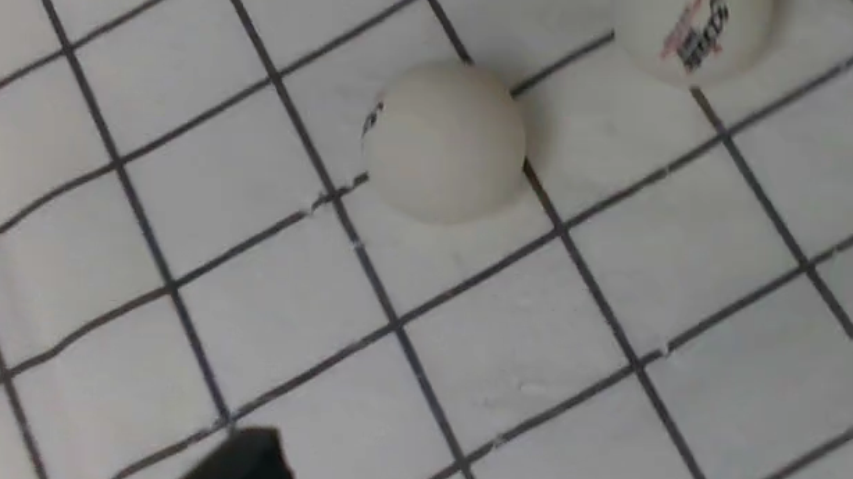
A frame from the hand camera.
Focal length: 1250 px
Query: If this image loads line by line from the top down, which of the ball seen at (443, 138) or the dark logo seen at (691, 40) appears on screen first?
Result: the dark logo
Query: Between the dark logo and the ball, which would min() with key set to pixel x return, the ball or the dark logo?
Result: the ball
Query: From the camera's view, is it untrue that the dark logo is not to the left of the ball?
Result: no
